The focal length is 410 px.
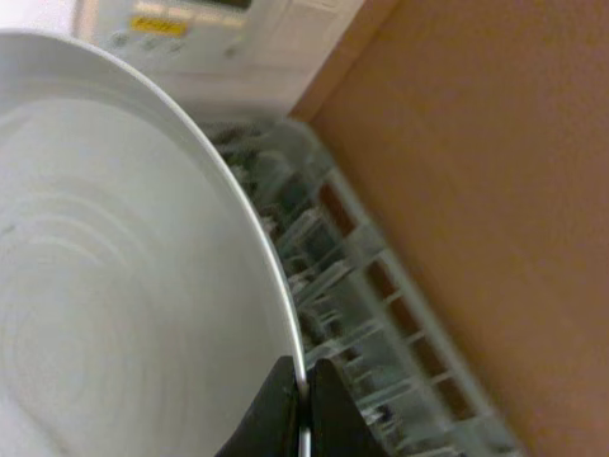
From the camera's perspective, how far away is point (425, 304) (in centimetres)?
39.2

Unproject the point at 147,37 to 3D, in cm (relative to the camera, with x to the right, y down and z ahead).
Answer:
(-10.3, -12.5, 26.6)

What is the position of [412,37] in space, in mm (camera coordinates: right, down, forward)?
(99, -175, 377)

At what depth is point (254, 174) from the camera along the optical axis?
1.429 feet

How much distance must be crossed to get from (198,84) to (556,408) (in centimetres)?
39.2

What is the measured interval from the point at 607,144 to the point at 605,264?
0.089 metres

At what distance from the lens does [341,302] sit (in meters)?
0.403

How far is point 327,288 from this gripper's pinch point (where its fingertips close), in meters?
0.313

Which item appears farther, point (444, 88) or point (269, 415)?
point (444, 88)

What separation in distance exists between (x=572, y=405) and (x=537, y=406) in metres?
0.026

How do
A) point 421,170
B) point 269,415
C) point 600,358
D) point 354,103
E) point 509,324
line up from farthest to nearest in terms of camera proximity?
point 354,103, point 421,170, point 509,324, point 600,358, point 269,415

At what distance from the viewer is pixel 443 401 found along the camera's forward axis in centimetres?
35.4

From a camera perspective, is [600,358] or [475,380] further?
[475,380]

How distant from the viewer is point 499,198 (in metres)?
0.349

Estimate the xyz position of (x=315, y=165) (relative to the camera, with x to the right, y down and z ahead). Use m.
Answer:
(0.011, -0.066, 0.430)

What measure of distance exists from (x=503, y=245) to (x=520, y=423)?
0.502 feet

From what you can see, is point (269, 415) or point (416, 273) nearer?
point (269, 415)

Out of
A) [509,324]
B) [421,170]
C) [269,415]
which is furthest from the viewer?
[421,170]

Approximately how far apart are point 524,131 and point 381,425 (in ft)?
0.919

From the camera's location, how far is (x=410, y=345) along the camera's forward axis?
371 mm

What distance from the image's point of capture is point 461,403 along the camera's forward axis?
0.347 metres

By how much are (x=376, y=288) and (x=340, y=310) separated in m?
0.042

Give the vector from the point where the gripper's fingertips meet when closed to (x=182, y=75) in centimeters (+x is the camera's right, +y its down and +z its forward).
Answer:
(-9.1, -15.1, 21.5)

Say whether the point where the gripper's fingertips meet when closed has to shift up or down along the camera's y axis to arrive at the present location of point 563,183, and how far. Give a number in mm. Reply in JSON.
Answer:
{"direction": "up", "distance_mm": 69}

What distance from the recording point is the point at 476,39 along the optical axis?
344mm

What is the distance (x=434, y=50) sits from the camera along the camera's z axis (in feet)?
1.205

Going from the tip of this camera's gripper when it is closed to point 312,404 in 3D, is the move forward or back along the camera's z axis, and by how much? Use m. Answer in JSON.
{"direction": "back", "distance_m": 0.024}
